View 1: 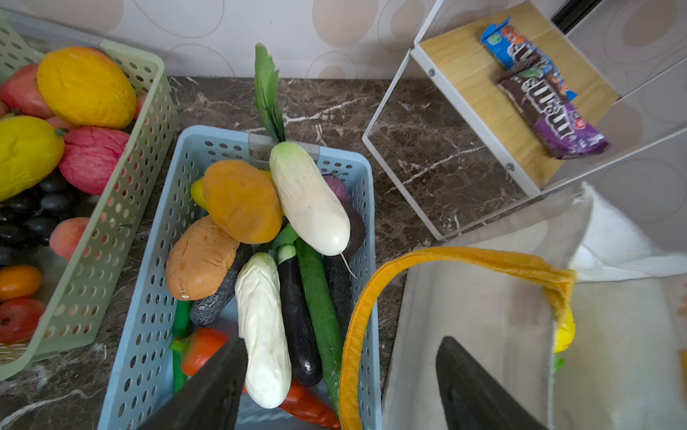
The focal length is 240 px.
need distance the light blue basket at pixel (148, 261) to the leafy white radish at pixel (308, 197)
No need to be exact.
~14 cm
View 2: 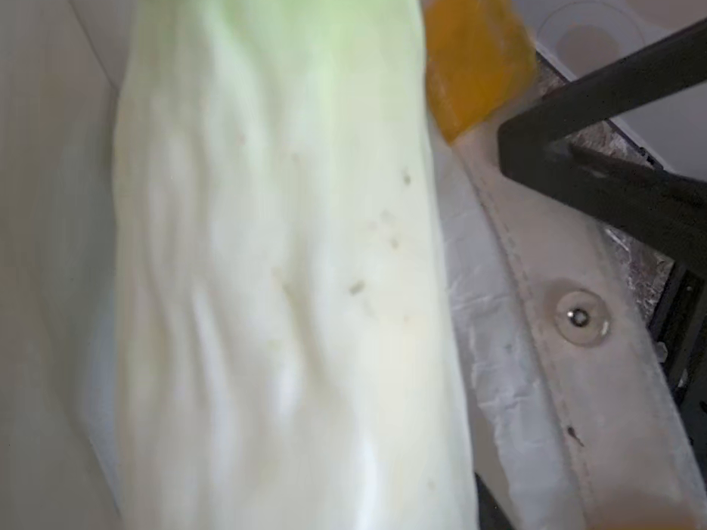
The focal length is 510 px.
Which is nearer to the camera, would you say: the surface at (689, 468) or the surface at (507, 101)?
the surface at (689, 468)
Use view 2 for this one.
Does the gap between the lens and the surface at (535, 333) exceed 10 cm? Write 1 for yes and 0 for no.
1
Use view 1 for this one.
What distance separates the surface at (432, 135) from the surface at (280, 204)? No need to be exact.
~35 cm
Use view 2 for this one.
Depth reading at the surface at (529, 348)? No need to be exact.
~15 cm
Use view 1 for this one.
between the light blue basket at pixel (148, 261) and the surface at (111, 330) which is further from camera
the surface at (111, 330)
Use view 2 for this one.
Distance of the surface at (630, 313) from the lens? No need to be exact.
~15 cm
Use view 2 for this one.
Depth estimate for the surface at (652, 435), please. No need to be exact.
~14 cm
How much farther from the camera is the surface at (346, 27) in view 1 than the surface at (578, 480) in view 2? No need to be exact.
25 cm
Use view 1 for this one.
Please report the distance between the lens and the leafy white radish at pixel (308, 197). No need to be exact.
~22 cm
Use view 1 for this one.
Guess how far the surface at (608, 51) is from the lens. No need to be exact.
~43 cm
